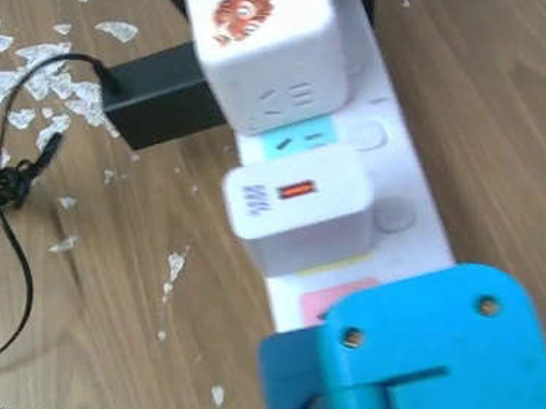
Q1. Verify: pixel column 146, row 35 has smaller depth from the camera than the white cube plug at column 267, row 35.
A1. no

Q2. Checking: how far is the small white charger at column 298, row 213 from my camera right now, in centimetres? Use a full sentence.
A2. The small white charger at column 298, row 213 is at a depth of 20.2 cm.

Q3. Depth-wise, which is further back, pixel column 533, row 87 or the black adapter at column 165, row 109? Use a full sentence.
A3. Of pixel column 533, row 87 and the black adapter at column 165, row 109, the more remote from the camera is pixel column 533, row 87.

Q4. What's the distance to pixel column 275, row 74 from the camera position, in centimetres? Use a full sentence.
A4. Pixel column 275, row 74 lies at roughly 23.9 cm from the camera.

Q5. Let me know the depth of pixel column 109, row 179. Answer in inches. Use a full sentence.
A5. Looking through the camera, pixel column 109, row 179 is about 12.1 in away.

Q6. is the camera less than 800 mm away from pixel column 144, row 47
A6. yes

